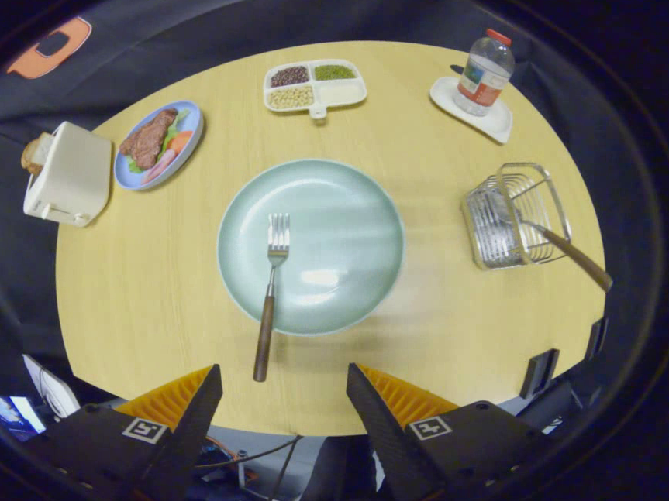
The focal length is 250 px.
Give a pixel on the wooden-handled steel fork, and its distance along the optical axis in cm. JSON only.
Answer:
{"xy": [268, 295], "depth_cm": 25.0}

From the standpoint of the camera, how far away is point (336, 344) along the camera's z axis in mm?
255

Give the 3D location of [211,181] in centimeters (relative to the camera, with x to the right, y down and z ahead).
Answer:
(-16.9, -11.5, 30.8)

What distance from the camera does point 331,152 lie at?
301 millimetres

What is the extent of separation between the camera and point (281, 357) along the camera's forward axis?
0.257 metres

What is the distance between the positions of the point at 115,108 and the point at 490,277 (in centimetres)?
95.9

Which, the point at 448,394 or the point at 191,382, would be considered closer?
the point at 191,382

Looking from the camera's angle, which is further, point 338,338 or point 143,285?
point 143,285

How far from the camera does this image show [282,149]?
12.16 inches

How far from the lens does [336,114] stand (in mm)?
315

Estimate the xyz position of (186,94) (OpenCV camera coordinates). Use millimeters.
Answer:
(-295, -403, 362)

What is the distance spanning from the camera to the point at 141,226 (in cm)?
30.5

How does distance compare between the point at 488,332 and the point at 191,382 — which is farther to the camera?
the point at 488,332

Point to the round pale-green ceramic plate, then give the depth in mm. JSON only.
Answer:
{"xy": [346, 233], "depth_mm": 273}

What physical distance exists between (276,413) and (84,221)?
50.7 centimetres

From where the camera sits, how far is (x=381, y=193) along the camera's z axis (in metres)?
0.260

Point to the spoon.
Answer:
[564, 246]

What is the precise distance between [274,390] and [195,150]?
418 mm

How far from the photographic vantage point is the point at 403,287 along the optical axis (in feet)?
0.855

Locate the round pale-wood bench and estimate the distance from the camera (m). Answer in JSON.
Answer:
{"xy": [152, 287], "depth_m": 0.284}

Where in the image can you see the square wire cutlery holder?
(512,217)

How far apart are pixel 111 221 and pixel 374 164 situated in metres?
0.456
